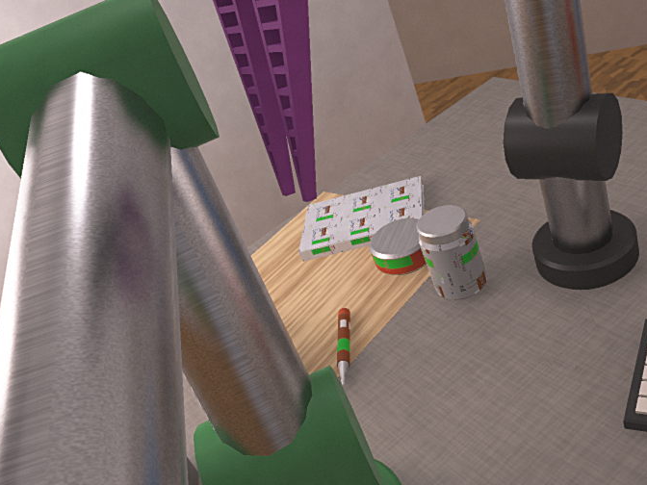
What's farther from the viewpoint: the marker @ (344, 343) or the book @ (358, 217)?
The book.
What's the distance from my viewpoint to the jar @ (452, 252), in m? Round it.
0.80 m.
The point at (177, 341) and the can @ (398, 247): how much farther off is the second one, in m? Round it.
0.56 m.
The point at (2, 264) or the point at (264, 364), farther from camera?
The point at (2, 264).
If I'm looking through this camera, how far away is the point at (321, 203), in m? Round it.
1.11 m.
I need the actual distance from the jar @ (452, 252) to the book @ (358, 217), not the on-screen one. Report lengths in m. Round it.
0.26 m.
